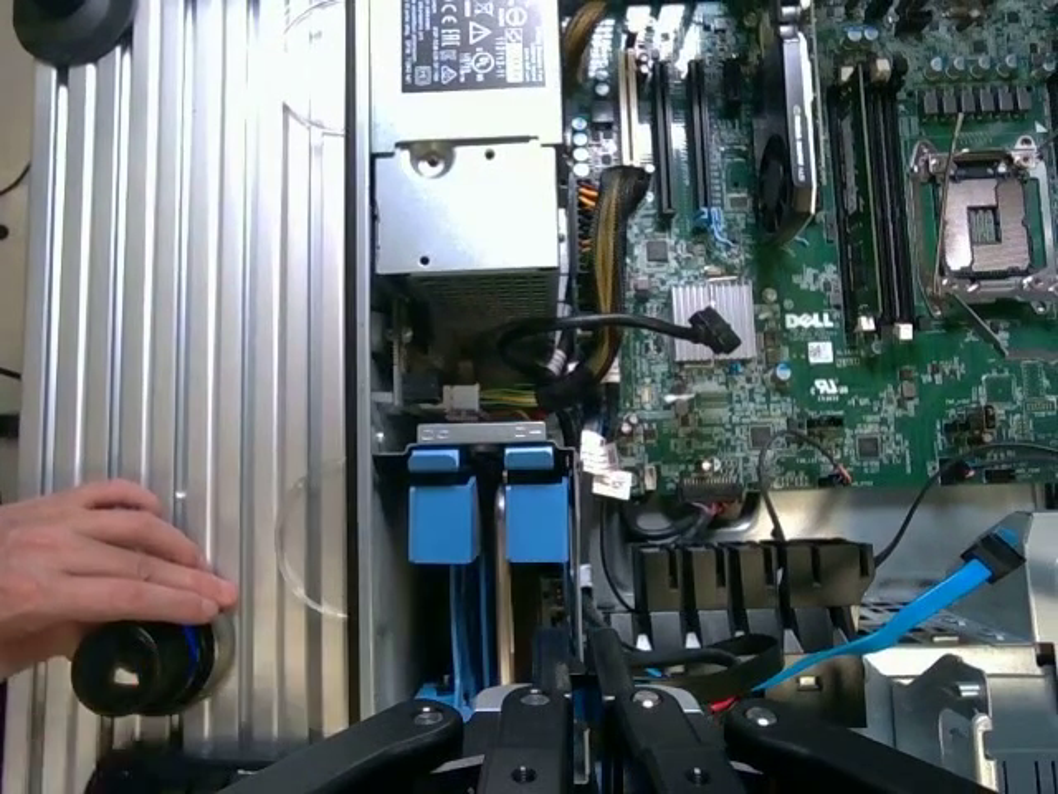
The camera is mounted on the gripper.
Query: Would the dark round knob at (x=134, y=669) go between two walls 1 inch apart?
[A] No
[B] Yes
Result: [A] No
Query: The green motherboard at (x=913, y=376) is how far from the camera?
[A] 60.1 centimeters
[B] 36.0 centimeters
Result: [B] 36.0 centimeters
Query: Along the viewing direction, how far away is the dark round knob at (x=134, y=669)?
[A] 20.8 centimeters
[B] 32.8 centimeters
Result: [B] 32.8 centimeters
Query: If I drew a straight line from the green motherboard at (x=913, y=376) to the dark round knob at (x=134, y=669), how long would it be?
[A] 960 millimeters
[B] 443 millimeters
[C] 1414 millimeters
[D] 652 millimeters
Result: [B] 443 millimeters
